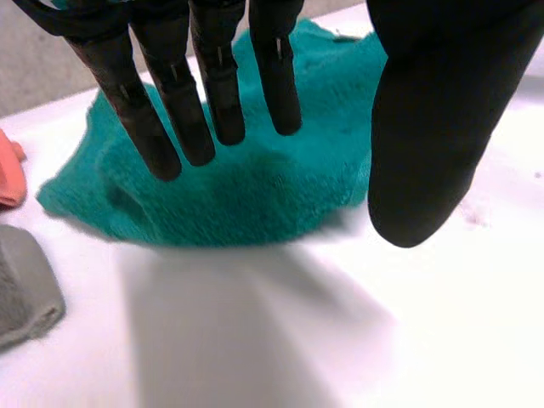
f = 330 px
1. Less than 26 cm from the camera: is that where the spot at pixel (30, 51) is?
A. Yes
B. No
B
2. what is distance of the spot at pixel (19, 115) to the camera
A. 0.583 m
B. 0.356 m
A
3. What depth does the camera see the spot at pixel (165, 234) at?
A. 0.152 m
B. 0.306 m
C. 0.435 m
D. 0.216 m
D
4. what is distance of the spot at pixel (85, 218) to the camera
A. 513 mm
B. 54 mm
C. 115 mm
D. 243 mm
D
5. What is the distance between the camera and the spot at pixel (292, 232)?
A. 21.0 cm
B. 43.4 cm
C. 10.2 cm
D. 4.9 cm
A
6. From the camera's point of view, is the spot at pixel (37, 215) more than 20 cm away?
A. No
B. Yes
B
